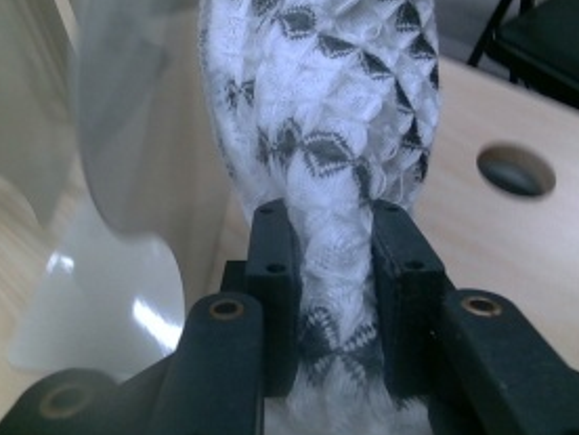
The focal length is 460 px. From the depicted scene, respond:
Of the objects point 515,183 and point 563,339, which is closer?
point 563,339

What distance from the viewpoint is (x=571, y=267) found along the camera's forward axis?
24.9 centimetres

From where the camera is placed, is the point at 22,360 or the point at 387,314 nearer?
the point at 387,314

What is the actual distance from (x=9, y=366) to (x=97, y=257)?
0.208 feet

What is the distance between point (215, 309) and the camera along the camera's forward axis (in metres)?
0.07

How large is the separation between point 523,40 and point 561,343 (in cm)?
75.9

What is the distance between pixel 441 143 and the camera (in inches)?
11.93

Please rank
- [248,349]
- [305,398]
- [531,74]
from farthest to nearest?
[531,74] > [305,398] > [248,349]

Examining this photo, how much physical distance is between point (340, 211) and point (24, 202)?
234mm

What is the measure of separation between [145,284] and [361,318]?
172 mm

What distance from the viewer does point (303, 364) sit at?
8.3 cm

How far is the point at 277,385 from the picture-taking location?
8.1cm

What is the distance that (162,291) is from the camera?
9.05 inches

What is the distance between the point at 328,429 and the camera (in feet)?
0.27

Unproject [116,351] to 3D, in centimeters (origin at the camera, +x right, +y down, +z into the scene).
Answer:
(-8.0, 6.2, 21.1)

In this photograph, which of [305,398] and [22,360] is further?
[22,360]

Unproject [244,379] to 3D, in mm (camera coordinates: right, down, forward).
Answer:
(-6, 20, 56)

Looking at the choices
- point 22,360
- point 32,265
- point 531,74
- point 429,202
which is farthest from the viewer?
point 531,74

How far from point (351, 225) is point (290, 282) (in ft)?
0.07

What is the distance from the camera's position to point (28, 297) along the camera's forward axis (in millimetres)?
225

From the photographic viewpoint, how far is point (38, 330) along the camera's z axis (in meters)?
0.21

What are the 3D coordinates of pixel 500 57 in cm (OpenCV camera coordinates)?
(39.4, -29.8, 84.8)

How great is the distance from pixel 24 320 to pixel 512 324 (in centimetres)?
22.3
